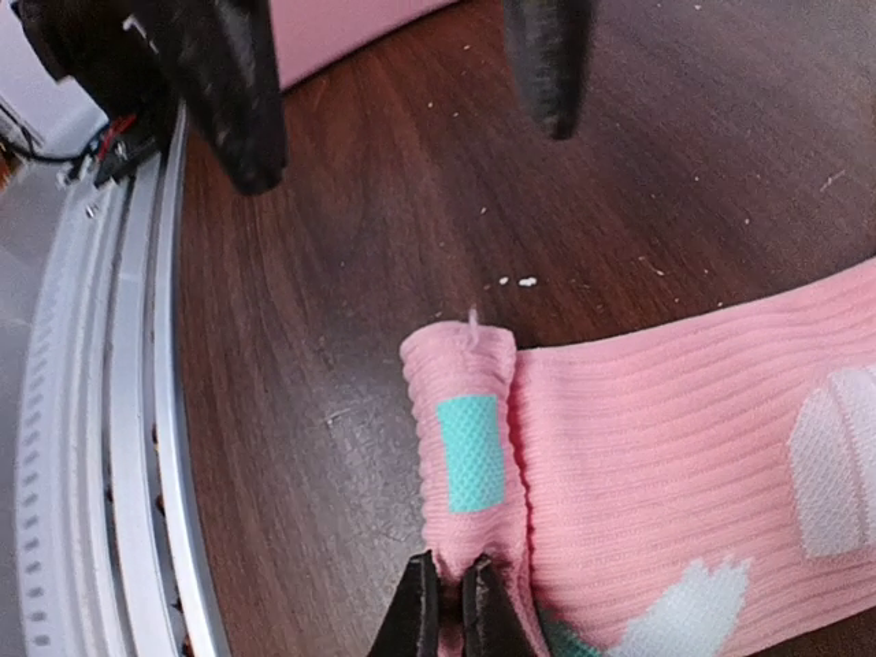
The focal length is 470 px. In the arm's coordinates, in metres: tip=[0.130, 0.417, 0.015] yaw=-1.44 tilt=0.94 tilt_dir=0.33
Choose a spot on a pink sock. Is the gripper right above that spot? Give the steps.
Pink sock: at (664, 485)
Spot straight below the gripper: (452, 573)
Gap right in the image ≈ 0.049 m
Gap up in the image ≈ 0.016 m
Image right, in the arm's axes = (cos(yaw), sin(yaw)) = (cos(-1.44), sin(-1.44)) = (0.130, -0.991)
Image up, in the arm's axes = (-sin(yaw), cos(yaw)) = (0.991, 0.130)
Move = gap right × image right + gap up × image up = 0.049 × (0.130, -0.991) + 0.016 × (0.991, 0.130) = (0.022, -0.046) m
Target = tip + move = (0.130, 0.417) + (0.022, -0.046) = (0.152, 0.371) m
Length of the move = √(0.022² + (-0.046)²) = 0.051 m
Lined up (within 0.02 m)? 0.051 ≥ 0.02, so no
